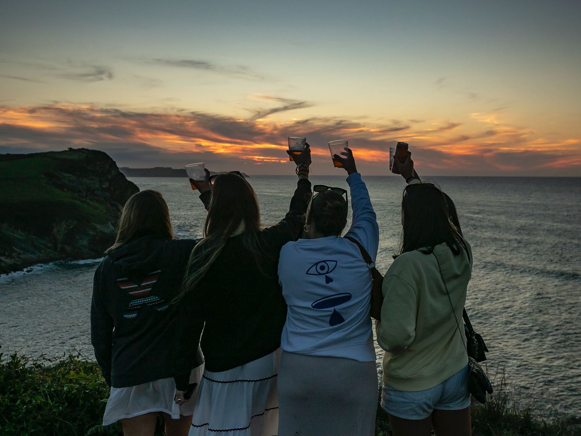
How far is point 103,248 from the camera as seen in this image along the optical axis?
87.0 ft

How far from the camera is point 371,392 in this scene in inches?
96.0

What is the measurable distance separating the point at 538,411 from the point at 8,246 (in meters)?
24.5

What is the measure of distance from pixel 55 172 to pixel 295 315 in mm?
34230

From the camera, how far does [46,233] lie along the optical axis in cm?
2428

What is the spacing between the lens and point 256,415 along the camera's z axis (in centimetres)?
293

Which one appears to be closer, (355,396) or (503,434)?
(355,396)

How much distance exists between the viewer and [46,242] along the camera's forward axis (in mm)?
23795

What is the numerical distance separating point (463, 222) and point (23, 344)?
55.4m

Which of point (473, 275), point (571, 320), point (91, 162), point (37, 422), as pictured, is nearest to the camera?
point (37, 422)

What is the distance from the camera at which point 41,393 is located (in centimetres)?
430

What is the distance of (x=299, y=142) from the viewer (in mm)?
3580

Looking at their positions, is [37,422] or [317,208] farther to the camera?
[37,422]

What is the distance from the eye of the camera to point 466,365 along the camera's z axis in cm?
268

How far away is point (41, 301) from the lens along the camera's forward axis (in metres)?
16.4

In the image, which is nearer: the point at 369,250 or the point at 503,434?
the point at 369,250

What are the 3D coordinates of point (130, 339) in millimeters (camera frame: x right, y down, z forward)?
(-1130, 858, 2881)

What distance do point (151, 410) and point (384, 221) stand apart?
53.9 meters

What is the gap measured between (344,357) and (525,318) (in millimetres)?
20207

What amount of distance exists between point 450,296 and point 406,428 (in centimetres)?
88

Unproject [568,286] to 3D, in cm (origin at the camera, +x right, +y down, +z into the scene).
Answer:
(1724, 424, 2527)

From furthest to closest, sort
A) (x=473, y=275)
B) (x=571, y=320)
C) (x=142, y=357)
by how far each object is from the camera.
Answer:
(x=473, y=275) > (x=571, y=320) > (x=142, y=357)

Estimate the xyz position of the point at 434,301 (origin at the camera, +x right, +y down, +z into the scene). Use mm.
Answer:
(897, 518, 2533)
